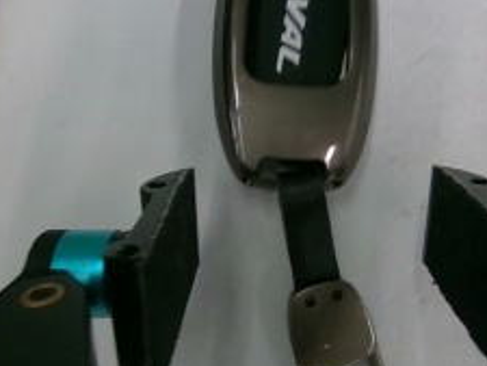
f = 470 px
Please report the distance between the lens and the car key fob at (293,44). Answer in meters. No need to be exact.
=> ~0.12 m
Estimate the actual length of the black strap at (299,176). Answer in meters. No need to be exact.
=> ~0.03 m
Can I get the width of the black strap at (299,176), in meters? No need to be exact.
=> ~0.01 m
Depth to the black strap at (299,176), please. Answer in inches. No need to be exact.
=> ~5 in
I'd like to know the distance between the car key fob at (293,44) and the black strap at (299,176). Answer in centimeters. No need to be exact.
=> ~3 cm
